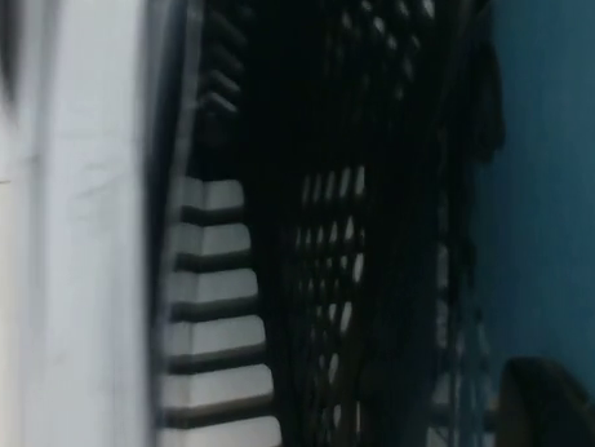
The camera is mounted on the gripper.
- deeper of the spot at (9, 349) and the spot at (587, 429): the spot at (9, 349)
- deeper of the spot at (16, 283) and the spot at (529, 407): the spot at (16, 283)
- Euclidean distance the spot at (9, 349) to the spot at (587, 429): 33.7 centimetres
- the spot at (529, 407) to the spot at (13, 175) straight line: 36.1 centimetres
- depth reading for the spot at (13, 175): 40.8 centimetres
